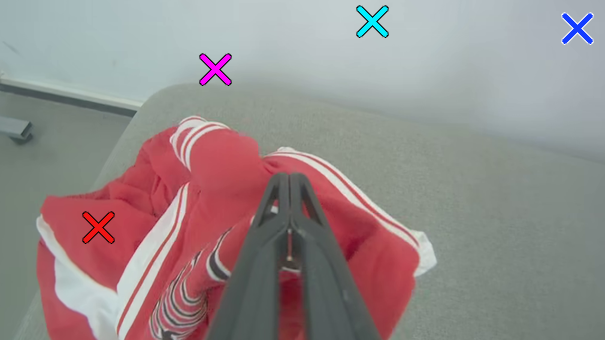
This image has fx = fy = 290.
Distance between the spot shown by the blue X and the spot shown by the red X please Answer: About 67.8 centimetres
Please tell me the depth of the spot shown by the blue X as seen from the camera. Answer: About 44.3 centimetres
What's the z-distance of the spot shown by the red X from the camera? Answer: About 23.0 centimetres
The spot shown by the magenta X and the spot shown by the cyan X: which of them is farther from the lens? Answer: The spot shown by the magenta X
